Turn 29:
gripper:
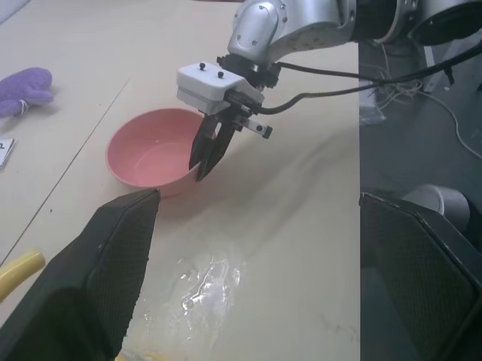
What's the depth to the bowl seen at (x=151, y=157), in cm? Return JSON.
{"result_cm": 39}
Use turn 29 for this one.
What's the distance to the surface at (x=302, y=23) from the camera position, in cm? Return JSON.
{"result_cm": 26}
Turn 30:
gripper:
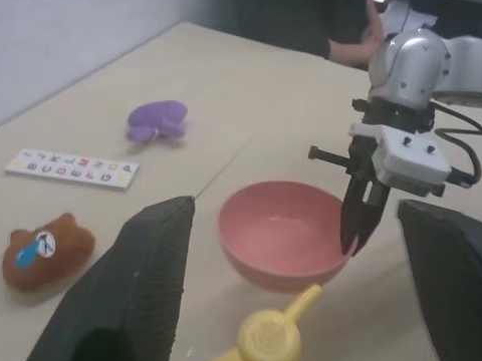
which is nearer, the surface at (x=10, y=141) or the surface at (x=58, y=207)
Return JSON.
{"result": "surface at (x=58, y=207)"}
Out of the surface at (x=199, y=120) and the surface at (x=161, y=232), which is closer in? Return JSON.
{"result": "surface at (x=161, y=232)"}
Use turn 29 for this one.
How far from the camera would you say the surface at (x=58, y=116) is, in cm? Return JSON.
{"result_cm": 47}
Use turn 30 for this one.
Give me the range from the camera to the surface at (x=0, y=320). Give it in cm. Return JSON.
{"result_cm": 40}
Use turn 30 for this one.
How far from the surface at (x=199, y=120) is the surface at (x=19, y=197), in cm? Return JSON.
{"result_cm": 29}
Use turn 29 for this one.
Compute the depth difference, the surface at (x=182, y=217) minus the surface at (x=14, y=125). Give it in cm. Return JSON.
{"result_cm": -11}
